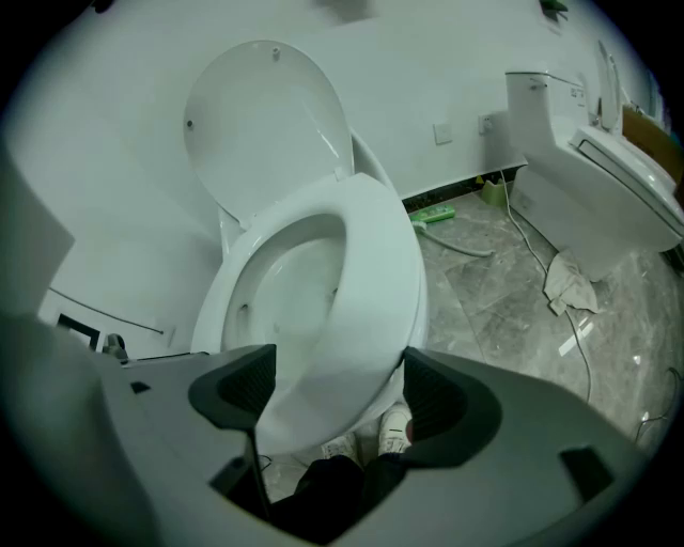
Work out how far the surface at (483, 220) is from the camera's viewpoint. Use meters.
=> 0.576 m.
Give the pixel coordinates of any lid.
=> (262, 129)
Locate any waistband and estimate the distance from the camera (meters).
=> Waistband not visible.
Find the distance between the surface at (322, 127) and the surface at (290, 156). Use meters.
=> 0.088 m.
